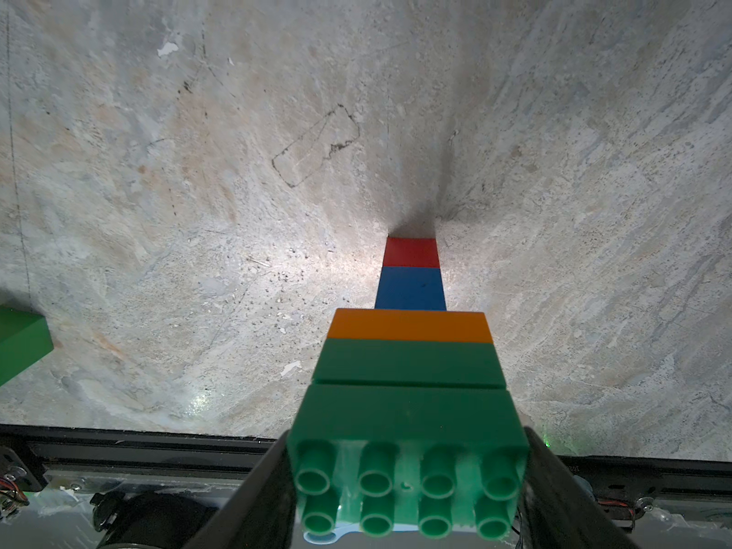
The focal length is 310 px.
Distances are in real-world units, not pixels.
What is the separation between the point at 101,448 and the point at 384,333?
1.184 feet

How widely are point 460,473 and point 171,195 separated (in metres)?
0.216

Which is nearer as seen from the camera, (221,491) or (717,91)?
(717,91)

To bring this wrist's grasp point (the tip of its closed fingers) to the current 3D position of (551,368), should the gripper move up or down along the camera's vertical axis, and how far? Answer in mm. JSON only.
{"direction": "down", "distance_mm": 20}

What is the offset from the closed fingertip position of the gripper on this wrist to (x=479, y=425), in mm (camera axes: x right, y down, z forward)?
(18, -12, -15)

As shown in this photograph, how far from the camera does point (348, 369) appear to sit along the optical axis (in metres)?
0.103

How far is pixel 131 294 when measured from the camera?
247 mm

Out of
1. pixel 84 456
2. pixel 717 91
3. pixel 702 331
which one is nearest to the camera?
pixel 717 91

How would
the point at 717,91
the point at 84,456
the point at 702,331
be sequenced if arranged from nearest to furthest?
the point at 717,91
the point at 702,331
the point at 84,456

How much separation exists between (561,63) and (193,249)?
244 millimetres

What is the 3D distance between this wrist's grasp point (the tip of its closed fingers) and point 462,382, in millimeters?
26

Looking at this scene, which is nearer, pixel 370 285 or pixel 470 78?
pixel 470 78

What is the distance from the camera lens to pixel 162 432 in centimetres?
31.7

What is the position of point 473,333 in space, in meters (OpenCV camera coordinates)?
(0.042, 0.021, 0.114)

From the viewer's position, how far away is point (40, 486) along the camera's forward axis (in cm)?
35.2

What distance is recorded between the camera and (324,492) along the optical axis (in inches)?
3.38

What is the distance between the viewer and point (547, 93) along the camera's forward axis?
0.153 metres

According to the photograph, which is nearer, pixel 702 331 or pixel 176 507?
pixel 702 331

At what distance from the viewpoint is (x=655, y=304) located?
0.198 m

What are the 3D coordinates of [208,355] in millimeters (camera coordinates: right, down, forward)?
(-123, 60, 266)

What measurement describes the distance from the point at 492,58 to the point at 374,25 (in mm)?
62

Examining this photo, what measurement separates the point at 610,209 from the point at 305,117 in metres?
0.190

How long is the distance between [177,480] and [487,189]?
39.0 centimetres

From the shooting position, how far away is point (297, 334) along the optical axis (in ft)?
0.807

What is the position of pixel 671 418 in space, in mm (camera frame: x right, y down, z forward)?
(268, 118, 240)

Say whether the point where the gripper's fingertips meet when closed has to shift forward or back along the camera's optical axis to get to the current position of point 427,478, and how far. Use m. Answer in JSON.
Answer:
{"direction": "back", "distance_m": 0.017}

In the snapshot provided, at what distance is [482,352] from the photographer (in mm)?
105
